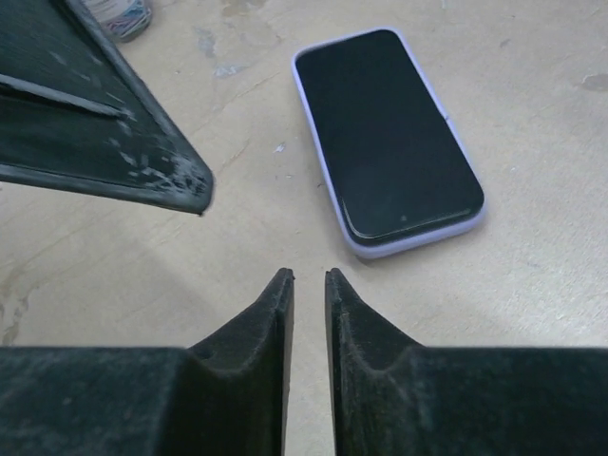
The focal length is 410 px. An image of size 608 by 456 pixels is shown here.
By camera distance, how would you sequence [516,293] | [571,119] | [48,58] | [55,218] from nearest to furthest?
[48,58], [516,293], [571,119], [55,218]

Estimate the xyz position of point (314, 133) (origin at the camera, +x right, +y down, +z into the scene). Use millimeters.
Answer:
(7, -57, 249)

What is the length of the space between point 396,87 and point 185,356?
23.7cm

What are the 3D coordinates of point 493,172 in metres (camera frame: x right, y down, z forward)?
(0.105, -0.031, 0.225)

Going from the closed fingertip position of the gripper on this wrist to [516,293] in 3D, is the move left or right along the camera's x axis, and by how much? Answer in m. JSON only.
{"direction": "right", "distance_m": 0.102}

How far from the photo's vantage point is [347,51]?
0.879 feet

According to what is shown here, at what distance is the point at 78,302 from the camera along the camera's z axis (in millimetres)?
263

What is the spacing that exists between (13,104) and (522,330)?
20.8 centimetres

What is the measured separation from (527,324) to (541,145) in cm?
10.0

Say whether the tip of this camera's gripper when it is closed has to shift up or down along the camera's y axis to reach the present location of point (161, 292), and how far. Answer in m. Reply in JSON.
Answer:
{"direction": "down", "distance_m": 0.021}

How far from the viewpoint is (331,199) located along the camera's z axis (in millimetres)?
244

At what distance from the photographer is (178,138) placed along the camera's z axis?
3.61 inches

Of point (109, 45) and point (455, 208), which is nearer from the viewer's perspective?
point (109, 45)

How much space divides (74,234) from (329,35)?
0.740ft

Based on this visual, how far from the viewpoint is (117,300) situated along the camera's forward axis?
0.256 metres

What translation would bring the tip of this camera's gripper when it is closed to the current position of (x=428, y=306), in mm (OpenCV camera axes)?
(62, 22, 58)

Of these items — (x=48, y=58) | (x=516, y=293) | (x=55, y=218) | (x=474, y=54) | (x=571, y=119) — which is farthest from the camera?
(x=55, y=218)

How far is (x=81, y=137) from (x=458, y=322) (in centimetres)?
18.0

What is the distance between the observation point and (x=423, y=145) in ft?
0.740

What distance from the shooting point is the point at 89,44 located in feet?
0.281

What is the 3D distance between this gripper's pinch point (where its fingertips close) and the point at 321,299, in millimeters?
77

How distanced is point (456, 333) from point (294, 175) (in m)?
0.131

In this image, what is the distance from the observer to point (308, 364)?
8.33 inches

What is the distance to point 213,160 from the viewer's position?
278mm

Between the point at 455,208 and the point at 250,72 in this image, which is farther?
the point at 250,72

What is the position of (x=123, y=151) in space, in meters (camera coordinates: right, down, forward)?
(-0.038, -0.016, 0.087)

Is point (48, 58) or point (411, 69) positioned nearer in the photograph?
point (48, 58)
